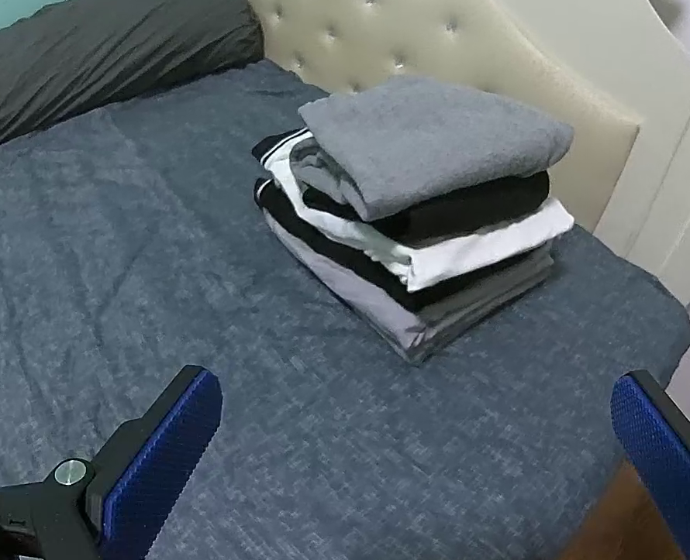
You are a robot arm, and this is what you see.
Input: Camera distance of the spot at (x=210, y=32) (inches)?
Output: Around 38 in.
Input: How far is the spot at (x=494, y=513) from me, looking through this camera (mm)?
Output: Around 397 mm.
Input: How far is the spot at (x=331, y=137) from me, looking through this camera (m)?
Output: Around 0.46 m.
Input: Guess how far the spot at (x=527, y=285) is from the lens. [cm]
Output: Around 59 cm.
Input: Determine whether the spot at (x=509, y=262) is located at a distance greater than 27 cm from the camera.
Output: Yes.
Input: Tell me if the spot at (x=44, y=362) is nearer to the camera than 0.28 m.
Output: No.
